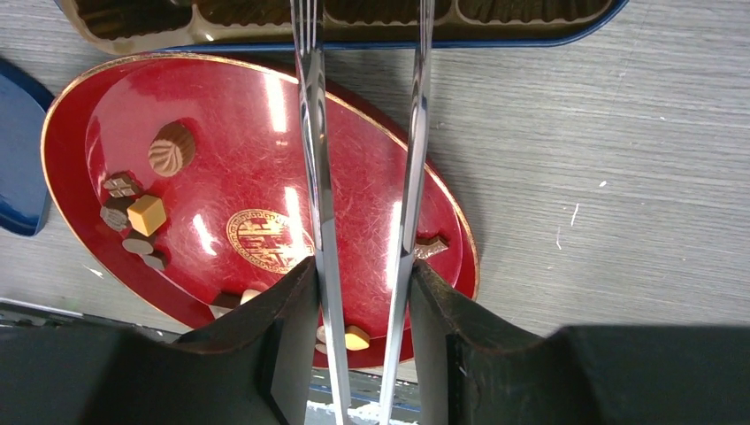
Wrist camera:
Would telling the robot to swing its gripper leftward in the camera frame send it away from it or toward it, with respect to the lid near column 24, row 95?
toward it
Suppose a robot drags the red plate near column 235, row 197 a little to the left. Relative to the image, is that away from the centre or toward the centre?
away from the centre
